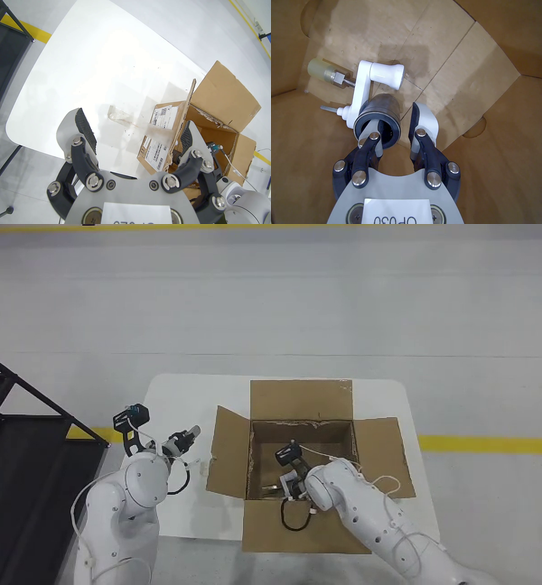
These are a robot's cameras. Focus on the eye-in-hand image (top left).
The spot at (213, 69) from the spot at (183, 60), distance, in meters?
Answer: 0.269 m.
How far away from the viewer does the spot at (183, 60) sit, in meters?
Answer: 0.474 m.
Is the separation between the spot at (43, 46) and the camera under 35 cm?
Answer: No.
